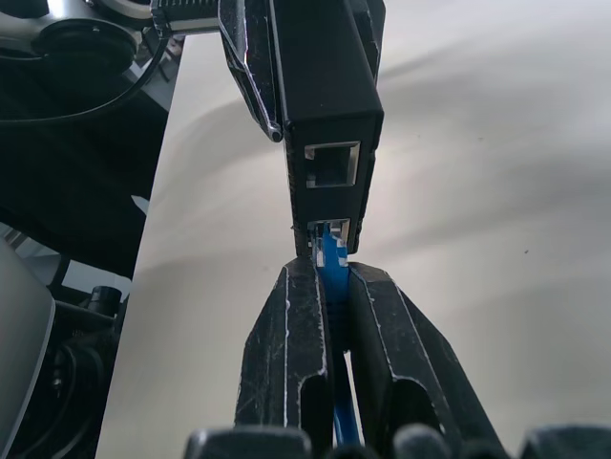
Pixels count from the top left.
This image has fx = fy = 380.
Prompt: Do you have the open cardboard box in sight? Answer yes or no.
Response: No.

Prompt: Point (452, 186) — depth?
Response: 0.214 m.

Prompt: is point (300, 328) closer than 0.2 m to the camera
Answer yes or no.
Response: Yes.

Prompt: Based on this photo, what's the distance between point (44, 407) and the box at (326, 95)?
Response: 0.309 m.

